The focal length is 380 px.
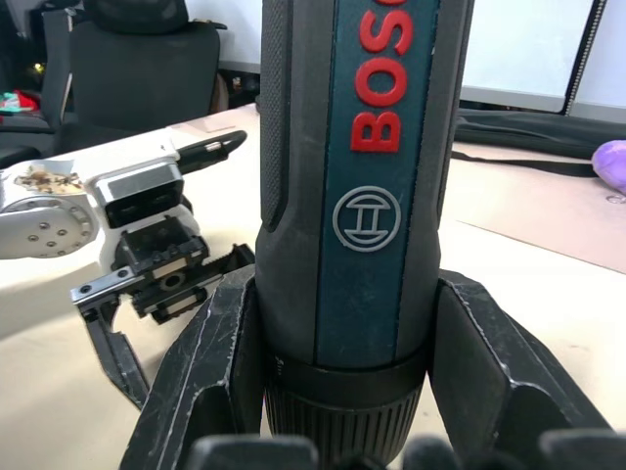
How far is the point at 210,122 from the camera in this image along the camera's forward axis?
0.76 meters

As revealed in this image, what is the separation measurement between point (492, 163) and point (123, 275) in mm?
500

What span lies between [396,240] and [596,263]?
1.116 feet

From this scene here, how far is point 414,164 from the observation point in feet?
0.21

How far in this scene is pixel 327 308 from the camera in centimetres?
6.9

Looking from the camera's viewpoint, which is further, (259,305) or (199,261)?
(199,261)

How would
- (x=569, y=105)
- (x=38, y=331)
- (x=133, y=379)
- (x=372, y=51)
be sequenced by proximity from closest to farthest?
(x=372, y=51) → (x=133, y=379) → (x=38, y=331) → (x=569, y=105)

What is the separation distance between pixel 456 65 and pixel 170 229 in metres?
0.14

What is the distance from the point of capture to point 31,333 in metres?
0.27

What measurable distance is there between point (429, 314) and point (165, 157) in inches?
5.36

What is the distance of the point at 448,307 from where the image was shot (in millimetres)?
75

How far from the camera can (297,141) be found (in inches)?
2.53

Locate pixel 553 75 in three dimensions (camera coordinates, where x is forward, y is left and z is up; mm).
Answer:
(738, -459, 299)

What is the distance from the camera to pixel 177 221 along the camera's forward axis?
17.5 cm

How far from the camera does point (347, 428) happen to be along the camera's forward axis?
0.08 metres

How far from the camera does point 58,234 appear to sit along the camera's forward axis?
23.0 cm

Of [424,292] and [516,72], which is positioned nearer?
[424,292]

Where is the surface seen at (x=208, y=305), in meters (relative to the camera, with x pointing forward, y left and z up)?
(0.073, 0.020, -0.014)

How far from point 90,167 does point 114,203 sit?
0.067 ft

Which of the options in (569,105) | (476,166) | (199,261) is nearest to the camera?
(199,261)

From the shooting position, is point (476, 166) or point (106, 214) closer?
point (106, 214)

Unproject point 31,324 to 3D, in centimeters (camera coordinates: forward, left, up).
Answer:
(28.1, 20.9, -6.9)

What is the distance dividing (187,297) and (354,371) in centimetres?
12.5
